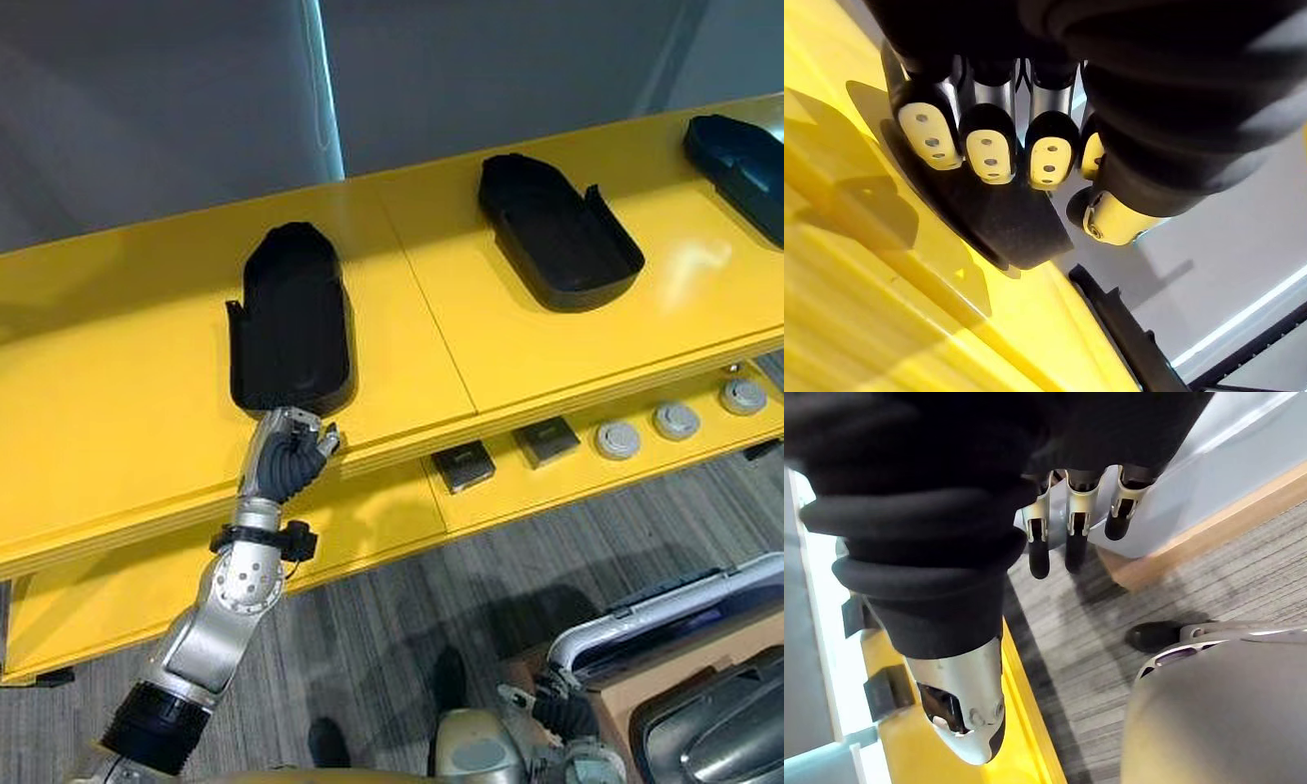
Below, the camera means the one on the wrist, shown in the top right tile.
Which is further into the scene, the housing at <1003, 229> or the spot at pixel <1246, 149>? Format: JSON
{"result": "housing at <1003, 229>"}

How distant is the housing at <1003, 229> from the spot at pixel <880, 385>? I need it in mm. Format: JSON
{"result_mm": 93}

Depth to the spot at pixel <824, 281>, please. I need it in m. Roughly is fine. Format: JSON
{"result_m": 0.06}

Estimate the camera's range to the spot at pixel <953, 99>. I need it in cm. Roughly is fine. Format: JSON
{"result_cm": 10}

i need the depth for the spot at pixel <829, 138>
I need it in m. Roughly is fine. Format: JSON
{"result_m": 0.10}

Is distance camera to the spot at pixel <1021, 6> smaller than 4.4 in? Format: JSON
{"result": true}

